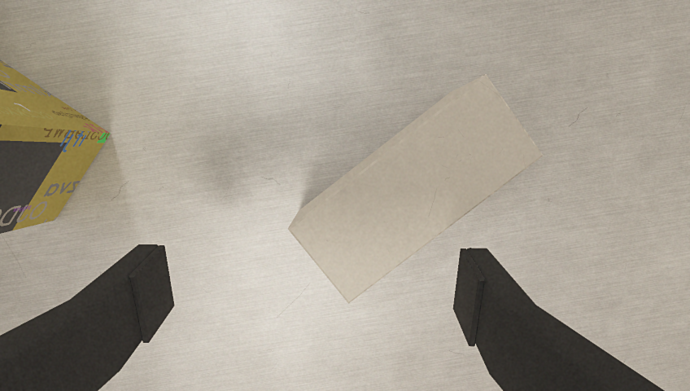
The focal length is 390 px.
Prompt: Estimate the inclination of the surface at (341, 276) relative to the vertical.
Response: 90°

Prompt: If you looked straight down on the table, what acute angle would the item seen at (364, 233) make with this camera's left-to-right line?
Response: 38°

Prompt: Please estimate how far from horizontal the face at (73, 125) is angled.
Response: 90°

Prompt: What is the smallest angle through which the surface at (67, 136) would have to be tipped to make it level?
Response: 90°

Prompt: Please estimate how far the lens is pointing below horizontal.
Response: 83°

